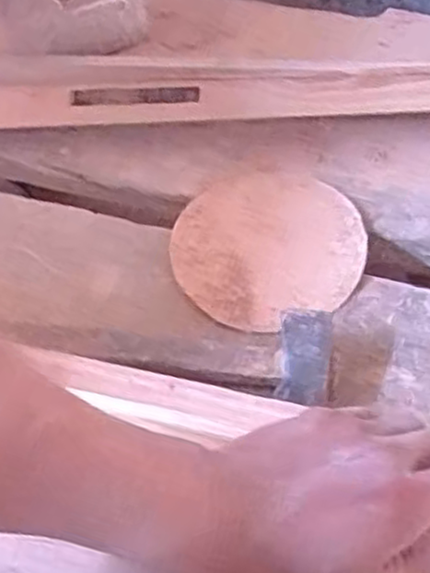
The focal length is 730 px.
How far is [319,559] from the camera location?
0.981 feet

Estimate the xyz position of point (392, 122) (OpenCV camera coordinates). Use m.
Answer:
(0.187, -0.172, 0.745)

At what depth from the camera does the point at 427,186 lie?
26.95 inches

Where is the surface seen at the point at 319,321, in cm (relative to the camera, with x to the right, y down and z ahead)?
(8.1, 2.7, 56.4)

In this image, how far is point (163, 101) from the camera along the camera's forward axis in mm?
731

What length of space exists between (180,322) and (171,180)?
0.16 m

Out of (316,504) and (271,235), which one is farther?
(271,235)

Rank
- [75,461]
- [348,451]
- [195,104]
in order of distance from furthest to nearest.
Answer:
[195,104] > [348,451] > [75,461]

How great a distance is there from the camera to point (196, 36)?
859mm

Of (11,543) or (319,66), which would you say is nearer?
(11,543)

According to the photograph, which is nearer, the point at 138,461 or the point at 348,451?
the point at 138,461

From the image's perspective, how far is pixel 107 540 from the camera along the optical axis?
0.30 m

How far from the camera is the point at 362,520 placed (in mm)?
303

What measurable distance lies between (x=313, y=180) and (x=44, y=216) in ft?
0.87

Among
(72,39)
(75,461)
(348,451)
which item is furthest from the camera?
(72,39)

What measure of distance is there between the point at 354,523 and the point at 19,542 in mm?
171

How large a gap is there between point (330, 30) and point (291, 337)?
462 millimetres

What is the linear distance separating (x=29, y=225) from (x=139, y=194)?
0.361 feet

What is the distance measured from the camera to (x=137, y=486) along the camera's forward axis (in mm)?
298

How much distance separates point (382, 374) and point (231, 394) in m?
0.15

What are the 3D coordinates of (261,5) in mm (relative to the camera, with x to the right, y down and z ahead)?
(58, -350, 887)

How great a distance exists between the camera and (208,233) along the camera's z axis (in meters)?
0.67

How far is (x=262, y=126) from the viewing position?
75.9cm
